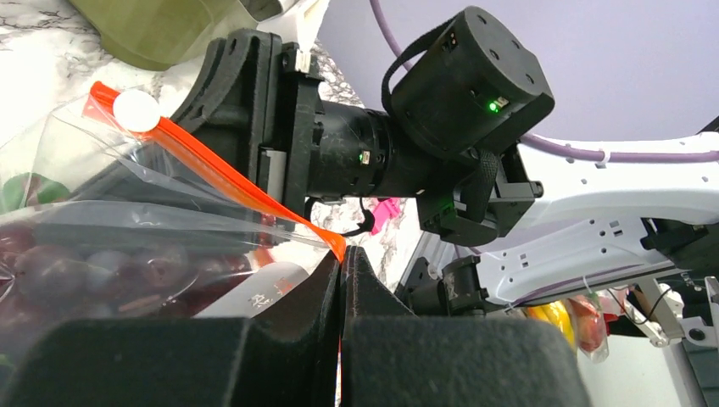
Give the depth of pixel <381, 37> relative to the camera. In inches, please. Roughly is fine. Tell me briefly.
Roughly 27 in from the viewpoint.
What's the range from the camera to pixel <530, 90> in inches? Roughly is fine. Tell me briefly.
Approximately 7 in.
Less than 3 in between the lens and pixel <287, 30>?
no
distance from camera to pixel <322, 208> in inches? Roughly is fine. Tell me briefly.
21 in, roughly.
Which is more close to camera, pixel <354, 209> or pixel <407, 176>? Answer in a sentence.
Pixel <407, 176> sits closer.
